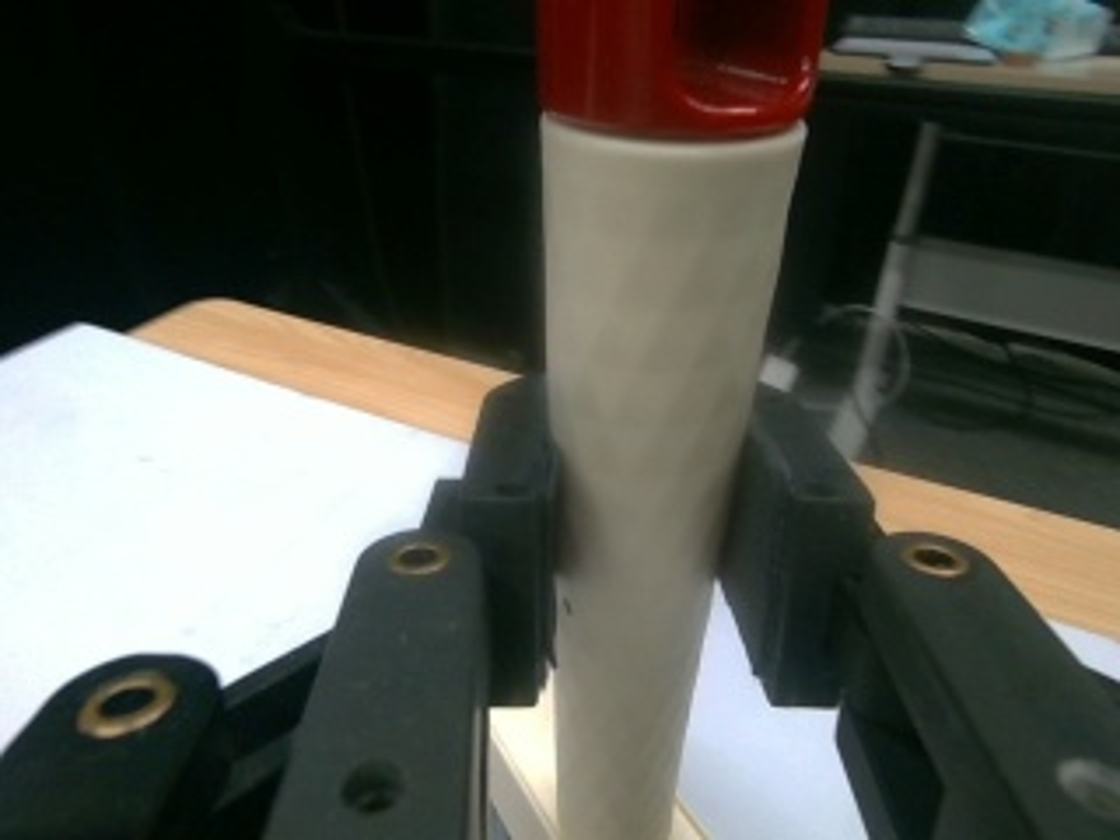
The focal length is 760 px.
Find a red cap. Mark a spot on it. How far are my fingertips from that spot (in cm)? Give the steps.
Where the fingertips would meet: pixel (632, 478), depth ≈ 11.2 cm
Red cap: pixel (659, 68), depth ≈ 6.2 cm
Ahead = object depth − fingertip depth = 6.2 − 11.2 = -5.0 cm
Right of the fingertips ≈ -0.2 cm
Down from the fingertips ≈ -3.7 cm
Distance = √(ahead² + right² + down²) = √((-5.0)² + (-0.2)² + (-3.7)²) = 6.2 cm
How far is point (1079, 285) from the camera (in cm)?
132.8
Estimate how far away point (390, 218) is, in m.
1.443
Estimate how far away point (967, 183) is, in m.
1.329
